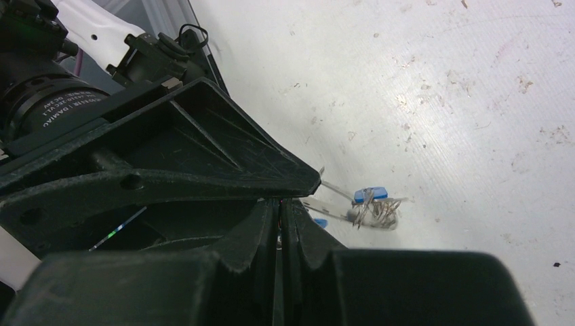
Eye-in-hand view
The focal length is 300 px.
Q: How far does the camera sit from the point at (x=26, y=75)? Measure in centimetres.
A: 16.1
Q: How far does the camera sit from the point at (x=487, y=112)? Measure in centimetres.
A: 35.2
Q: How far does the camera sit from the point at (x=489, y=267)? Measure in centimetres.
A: 3.3
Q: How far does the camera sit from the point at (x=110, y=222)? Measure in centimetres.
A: 14.4
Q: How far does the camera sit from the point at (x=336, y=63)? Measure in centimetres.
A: 42.5
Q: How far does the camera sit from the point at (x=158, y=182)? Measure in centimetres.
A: 11.9
